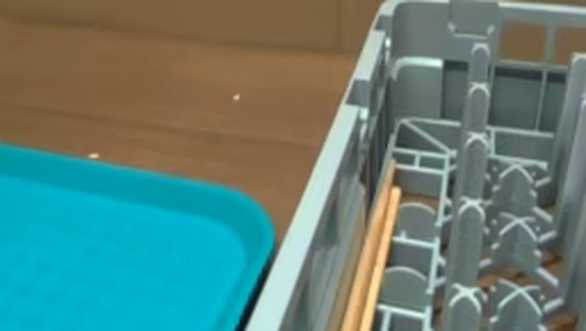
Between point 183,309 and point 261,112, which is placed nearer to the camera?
point 183,309

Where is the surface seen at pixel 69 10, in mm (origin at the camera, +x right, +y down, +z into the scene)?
(-218, -151, 695)

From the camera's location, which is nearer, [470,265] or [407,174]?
[470,265]

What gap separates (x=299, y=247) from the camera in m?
0.25

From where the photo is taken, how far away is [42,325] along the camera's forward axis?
0.36 meters

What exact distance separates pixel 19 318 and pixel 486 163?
27.8 cm

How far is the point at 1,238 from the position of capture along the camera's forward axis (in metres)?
0.41

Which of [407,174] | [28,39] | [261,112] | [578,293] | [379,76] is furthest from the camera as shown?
[28,39]

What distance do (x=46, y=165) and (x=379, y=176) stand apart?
0.669ft

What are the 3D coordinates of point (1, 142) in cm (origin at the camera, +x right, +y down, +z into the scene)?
(-20.5, -1.6, 50.5)

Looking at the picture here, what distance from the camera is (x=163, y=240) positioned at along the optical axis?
1.353 ft

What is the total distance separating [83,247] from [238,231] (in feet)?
0.28

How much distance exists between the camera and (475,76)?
47.2 cm

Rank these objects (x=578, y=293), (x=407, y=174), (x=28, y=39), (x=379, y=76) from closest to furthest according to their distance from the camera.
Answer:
(x=578, y=293), (x=379, y=76), (x=407, y=174), (x=28, y=39)

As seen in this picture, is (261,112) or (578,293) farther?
(261,112)

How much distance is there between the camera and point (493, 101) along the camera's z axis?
490 mm

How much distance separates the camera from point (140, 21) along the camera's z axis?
678mm

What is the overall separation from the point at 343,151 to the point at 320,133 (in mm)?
218

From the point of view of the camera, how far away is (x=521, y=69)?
1.544ft

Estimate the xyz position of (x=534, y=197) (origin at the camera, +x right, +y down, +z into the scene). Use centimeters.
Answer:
(13.1, 1.6, 42.1)

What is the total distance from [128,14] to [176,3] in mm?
54

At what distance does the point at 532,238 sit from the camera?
37.7cm

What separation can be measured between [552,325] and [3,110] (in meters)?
0.40
